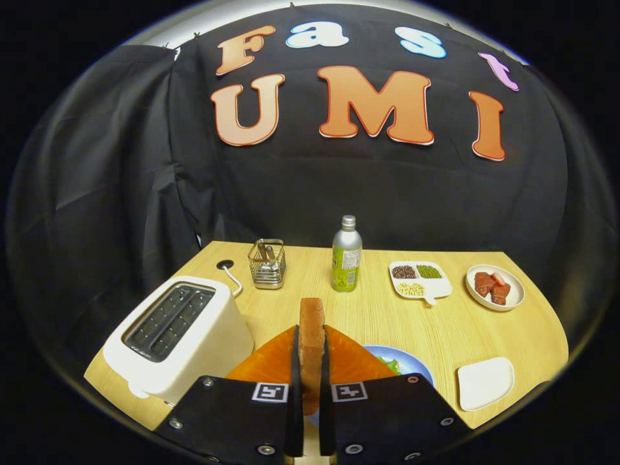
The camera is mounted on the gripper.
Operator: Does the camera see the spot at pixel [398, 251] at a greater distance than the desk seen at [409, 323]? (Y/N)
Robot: Y
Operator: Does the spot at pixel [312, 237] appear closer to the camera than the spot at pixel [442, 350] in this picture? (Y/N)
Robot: N
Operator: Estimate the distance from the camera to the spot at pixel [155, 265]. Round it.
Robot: 0.68 m
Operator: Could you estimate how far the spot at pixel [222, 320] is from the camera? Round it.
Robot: 0.21 m
